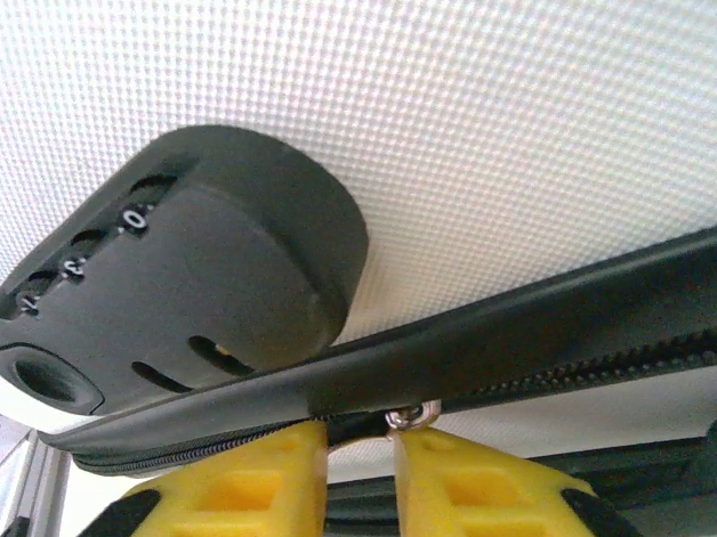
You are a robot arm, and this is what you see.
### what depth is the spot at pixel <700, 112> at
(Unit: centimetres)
Estimated at 4.5 cm.

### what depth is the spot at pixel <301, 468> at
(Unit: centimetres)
Estimated at 7.1 cm.

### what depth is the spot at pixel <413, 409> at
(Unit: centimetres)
Estimated at 8.2 cm.

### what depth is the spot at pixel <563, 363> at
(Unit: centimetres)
Estimated at 6.8 cm.

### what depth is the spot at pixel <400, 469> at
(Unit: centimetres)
Estimated at 8.3 cm.

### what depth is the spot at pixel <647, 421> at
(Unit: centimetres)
Estimated at 8.7 cm.

